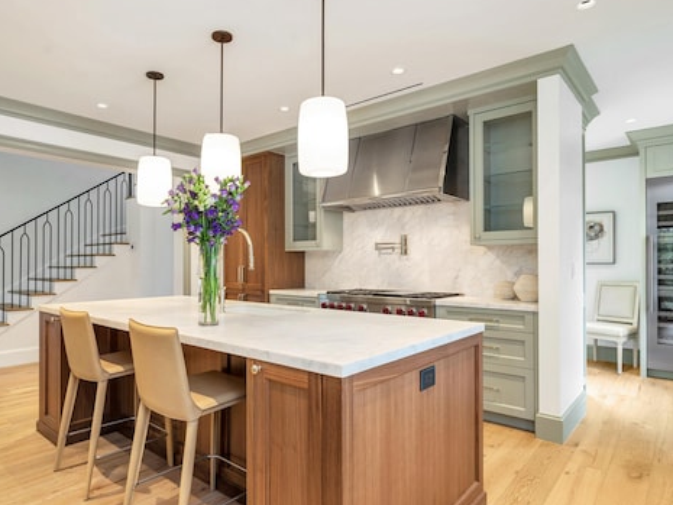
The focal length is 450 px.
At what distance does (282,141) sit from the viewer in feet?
15.4

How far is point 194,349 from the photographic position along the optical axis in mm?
2469

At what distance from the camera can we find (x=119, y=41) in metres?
2.76

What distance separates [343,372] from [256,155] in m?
4.06

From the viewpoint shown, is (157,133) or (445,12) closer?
(445,12)

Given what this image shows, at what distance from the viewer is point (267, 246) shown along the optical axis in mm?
4798

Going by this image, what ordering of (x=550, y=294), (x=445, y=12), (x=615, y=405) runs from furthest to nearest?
(x=615, y=405), (x=550, y=294), (x=445, y=12)

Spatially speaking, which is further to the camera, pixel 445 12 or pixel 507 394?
pixel 507 394

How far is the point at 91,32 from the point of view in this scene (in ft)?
8.65

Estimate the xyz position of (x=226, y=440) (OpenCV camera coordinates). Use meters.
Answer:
(-0.58, 0.98, 2.29)

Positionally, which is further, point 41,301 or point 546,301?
point 41,301

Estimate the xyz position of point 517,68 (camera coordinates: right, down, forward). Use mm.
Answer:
(1215, -1246, 3236)

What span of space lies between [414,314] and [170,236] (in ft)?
14.5

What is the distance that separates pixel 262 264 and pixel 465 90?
8.42ft

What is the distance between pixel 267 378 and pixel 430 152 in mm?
2881

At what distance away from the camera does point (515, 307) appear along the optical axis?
3261 mm

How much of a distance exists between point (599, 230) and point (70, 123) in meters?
5.74

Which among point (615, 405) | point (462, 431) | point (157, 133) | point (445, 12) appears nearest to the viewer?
point (462, 431)

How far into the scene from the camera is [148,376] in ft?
5.87

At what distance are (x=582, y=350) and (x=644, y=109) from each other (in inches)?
86.5

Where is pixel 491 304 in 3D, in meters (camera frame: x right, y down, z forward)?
(1.10, 0.38, 3.37)

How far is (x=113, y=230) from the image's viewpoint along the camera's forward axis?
7423 millimetres

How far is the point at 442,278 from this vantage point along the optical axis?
431 centimetres
